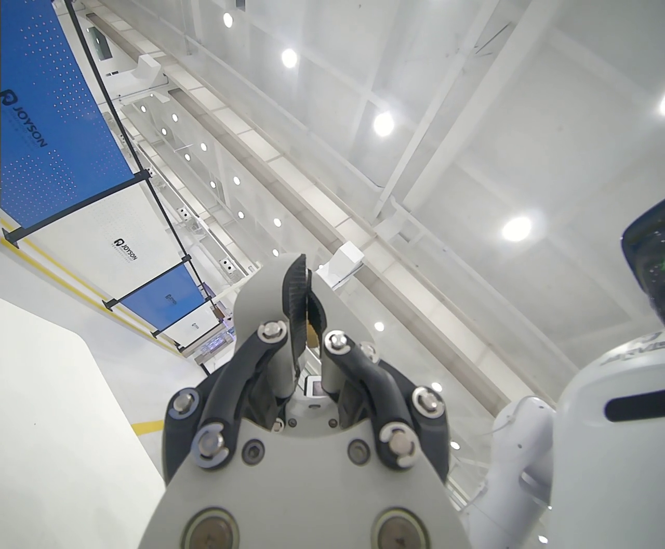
Prompt: What distance separates the spot at pixel column 199, row 528 from the spot at pixel column 348, row 412?
A) 5.8 cm
B) 3.3 cm
Response: A)

Prompt: Work out how far the spot at pixel column 199, row 528 is from the camera's viewpoint.
A) 9.1 cm
B) 1.7 cm
C) 5.2 cm
D) 3.0 cm
Response: C)

Prompt: What is the depth value of the spot at pixel column 323, row 404?
A) 5.5 cm
B) 11.2 cm
C) 23.0 cm
Response: B)

